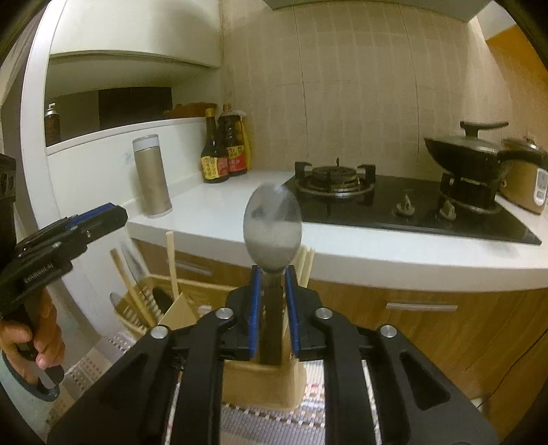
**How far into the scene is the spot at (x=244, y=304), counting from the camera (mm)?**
86 mm

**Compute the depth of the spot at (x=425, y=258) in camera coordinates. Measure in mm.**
237 mm

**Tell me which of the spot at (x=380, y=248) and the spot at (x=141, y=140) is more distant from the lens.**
The spot at (x=141, y=140)

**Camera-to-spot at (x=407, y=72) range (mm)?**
505 mm

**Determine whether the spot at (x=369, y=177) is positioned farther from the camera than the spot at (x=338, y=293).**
Yes

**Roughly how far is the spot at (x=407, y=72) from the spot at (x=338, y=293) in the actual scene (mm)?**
798 mm

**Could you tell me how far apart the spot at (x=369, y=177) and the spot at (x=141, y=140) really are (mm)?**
571 mm

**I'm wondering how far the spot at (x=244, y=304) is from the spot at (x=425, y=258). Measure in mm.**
272 mm

